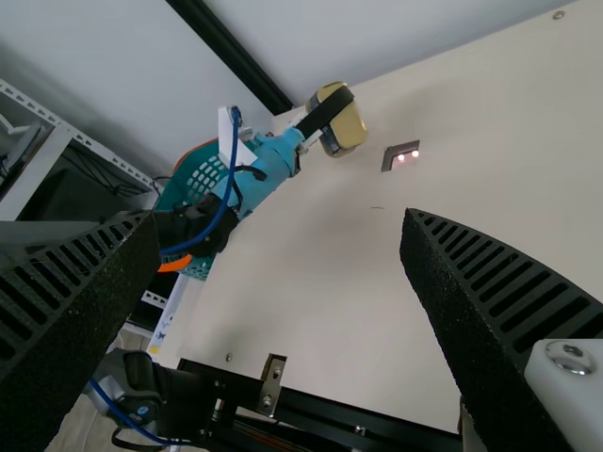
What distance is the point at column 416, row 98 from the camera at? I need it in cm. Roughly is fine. 64 cm
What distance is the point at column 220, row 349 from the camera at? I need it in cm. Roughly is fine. 63 cm
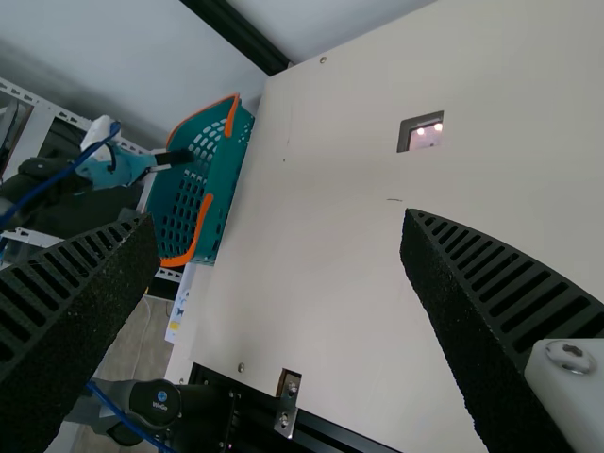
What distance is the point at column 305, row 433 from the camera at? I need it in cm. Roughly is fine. 47 cm
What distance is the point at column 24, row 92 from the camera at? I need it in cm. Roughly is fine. 103 cm
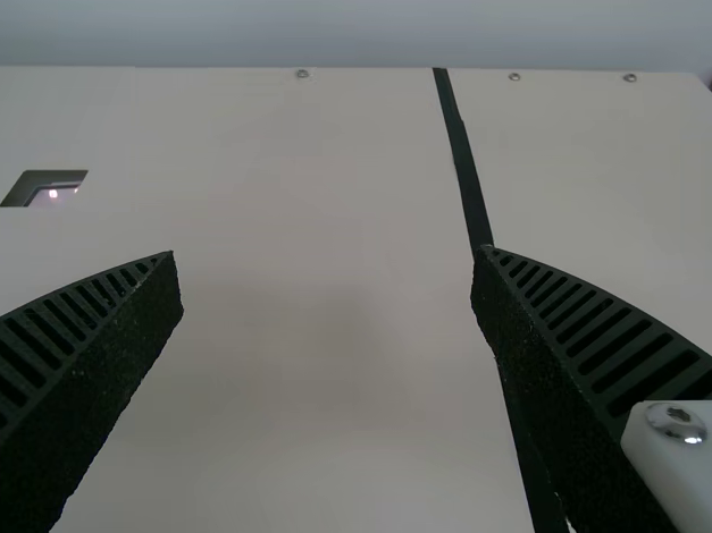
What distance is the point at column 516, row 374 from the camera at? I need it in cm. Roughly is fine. 10 cm
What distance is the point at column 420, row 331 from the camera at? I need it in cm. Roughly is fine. 32 cm
